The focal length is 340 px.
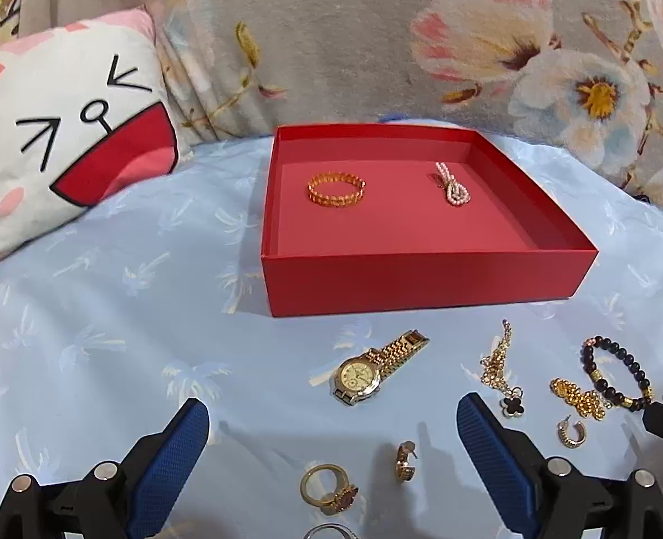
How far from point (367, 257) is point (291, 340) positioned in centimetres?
6.5

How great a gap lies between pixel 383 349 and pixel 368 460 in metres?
0.07

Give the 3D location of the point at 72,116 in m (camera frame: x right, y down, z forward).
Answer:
(-0.304, -0.192, 0.288)

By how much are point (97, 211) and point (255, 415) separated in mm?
342

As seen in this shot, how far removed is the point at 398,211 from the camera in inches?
12.28

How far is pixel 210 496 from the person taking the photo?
0.380 feet

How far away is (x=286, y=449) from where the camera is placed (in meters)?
0.14

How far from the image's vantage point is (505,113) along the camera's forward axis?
38.6 cm

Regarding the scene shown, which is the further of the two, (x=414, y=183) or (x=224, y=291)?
(x=414, y=183)

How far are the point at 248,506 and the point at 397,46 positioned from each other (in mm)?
472

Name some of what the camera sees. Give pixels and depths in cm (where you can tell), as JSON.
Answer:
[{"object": "red tray", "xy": [418, 280], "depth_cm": 20.1}, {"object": "gold watch", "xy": [375, 366], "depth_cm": 16.7}, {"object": "floral grey blanket", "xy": [440, 25], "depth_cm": 32.4}, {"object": "clover chain", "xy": [498, 377]}, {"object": "hoop earring", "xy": [406, 461]}, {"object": "cat-face cushion", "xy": [57, 147], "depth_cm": 28.2}]

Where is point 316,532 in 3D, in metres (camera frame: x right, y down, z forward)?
(-0.006, 0.104, 0.107)

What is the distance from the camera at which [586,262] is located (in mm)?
204

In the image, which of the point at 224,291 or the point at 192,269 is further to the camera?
the point at 192,269

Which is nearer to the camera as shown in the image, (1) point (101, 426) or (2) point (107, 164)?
(1) point (101, 426)

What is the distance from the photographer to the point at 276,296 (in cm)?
20.0

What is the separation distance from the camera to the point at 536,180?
358 millimetres

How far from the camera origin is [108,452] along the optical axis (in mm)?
124
